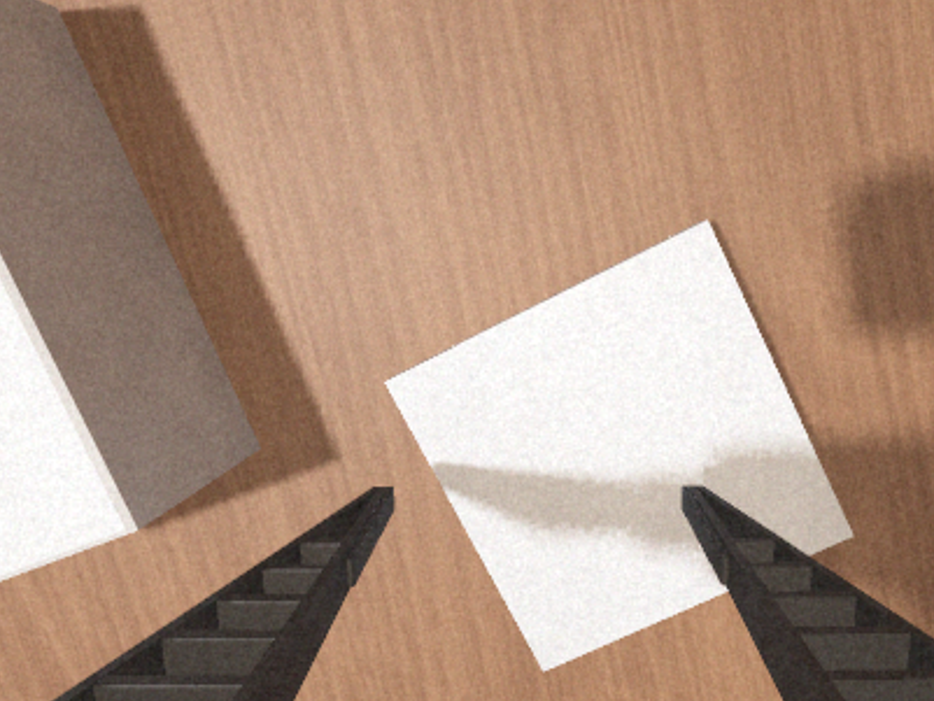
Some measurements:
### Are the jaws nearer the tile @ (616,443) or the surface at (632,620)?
The tile @ (616,443)

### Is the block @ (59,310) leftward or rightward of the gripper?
Left

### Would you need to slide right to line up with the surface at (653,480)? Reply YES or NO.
YES

